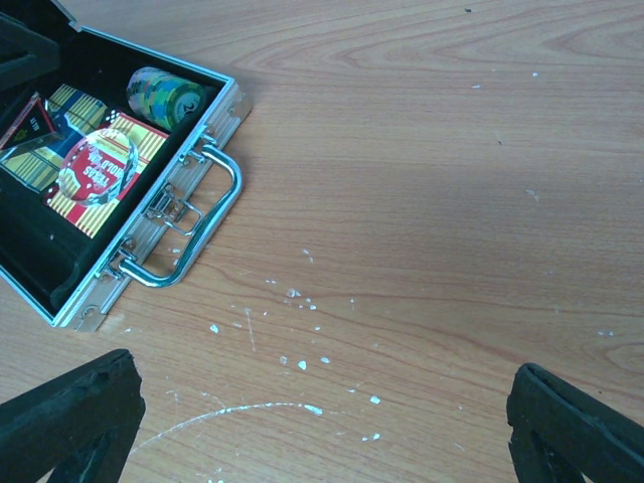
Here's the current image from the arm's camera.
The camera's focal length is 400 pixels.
how far is the case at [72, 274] in front of gripper along the direction its pointing
[1] 1.5 in [2] 2.9 in [3] 5.6 in
Answer: 3
Please report the left/right offset of the case from the gripper.
[1] right 6.5 in [2] left 6.5 in
Answer: 2
